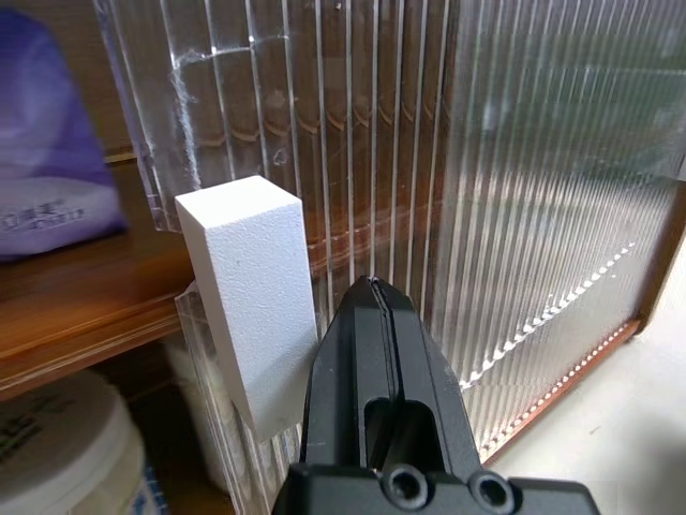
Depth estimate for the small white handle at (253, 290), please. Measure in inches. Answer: 3.2 in
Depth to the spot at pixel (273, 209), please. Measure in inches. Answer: 3.1 in
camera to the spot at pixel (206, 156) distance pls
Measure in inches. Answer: 4.1 in
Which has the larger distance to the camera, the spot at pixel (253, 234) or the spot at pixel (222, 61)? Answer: The spot at pixel (222, 61)
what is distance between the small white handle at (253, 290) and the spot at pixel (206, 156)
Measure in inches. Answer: 1.7 in
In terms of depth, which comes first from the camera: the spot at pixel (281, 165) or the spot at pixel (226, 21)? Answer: The spot at pixel (226, 21)
